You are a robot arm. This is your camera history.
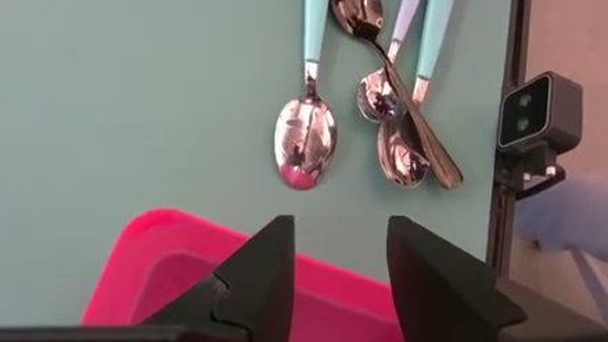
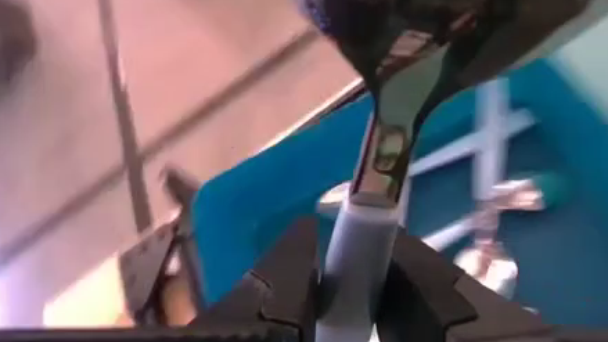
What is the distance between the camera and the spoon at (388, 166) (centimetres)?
I'd estimate 7.8 cm.

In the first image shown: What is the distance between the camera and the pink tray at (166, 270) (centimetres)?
I'd estimate 24.2 cm.

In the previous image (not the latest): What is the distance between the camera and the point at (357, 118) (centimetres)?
The point at (357, 118) sits about 29.5 cm away.

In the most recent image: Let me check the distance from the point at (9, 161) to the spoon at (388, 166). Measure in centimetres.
My estimate is 256.3 cm.

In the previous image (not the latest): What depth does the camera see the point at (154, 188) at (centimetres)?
I'd estimate 25.4 cm.

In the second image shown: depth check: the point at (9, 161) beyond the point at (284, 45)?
yep

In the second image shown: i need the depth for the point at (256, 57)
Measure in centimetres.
Estimated at 175.0 cm.

